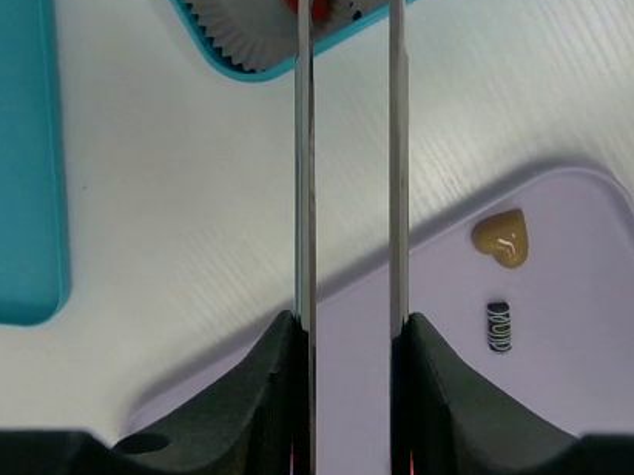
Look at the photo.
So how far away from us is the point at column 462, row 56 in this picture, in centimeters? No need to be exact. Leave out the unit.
27
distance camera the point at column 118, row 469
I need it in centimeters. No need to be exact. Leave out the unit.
4
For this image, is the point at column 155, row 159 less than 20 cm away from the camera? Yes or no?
no
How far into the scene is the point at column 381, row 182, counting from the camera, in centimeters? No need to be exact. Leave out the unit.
30
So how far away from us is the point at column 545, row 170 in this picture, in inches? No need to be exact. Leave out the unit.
11
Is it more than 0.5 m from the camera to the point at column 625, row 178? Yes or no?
no
